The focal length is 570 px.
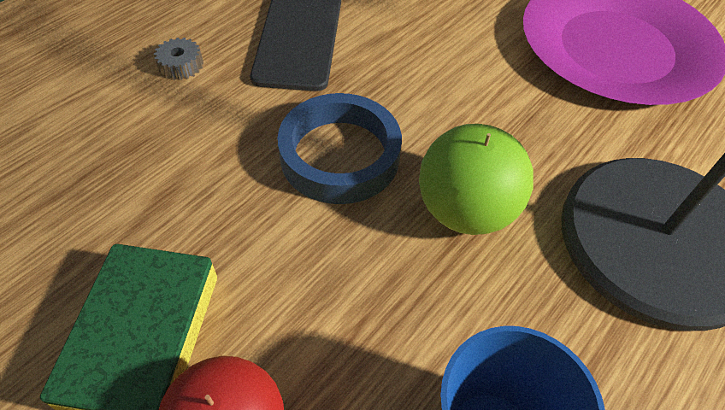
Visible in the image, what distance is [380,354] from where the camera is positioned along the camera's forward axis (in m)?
0.373

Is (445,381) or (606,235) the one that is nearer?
(445,381)

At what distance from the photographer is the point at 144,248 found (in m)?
0.384

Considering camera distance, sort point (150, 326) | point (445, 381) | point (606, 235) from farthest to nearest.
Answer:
point (606, 235) → point (150, 326) → point (445, 381)

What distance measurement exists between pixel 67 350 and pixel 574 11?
0.549 m

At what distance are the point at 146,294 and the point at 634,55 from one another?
490 mm

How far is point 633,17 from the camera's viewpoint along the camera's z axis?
1.926 feet

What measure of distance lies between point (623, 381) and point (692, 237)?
4.87 inches

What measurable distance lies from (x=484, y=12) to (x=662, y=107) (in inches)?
7.84

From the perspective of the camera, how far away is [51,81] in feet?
1.685

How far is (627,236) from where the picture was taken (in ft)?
1.350

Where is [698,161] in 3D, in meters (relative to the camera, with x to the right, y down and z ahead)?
(0.284, -0.037, 0.479)

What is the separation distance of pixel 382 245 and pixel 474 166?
0.094 m

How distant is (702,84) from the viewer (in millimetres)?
513

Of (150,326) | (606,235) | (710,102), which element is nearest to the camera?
(150,326)

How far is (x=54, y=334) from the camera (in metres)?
0.375

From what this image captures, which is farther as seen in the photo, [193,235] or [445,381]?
[193,235]

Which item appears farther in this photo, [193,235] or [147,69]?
[147,69]

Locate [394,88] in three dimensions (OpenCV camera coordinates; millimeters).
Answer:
(30, -108, 521)

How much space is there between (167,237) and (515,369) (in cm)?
26.1

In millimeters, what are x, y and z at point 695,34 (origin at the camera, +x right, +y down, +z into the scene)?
(330, -169, 560)

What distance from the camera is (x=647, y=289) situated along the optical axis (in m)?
0.386

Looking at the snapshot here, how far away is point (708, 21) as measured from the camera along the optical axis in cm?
56.4
